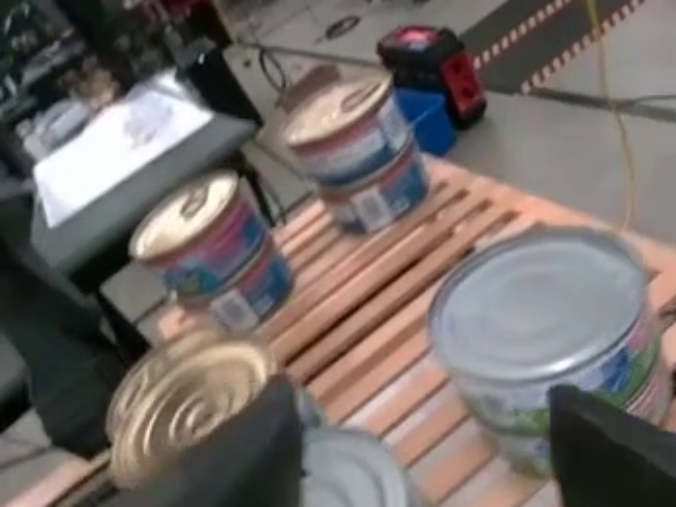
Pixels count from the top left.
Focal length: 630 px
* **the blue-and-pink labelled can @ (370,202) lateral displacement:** 1.3 centimeters left
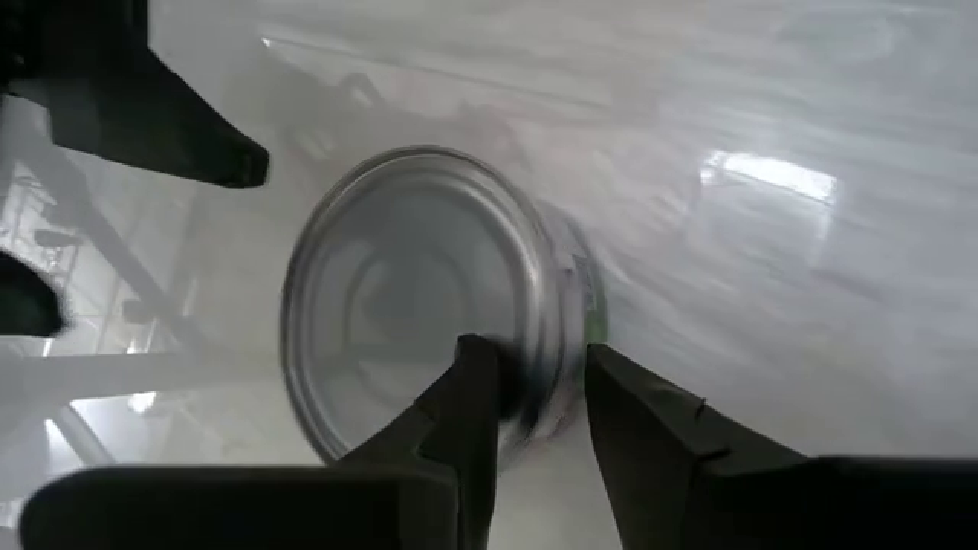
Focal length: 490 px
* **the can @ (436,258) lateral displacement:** 2.5 centimeters left
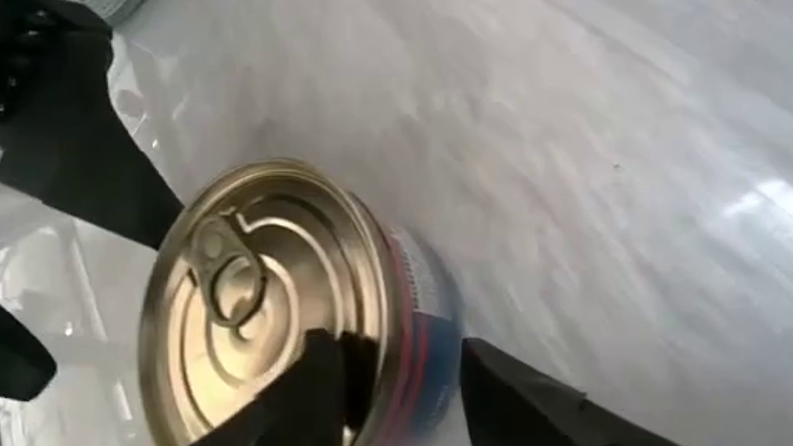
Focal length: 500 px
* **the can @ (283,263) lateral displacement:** 2.9 centimeters left
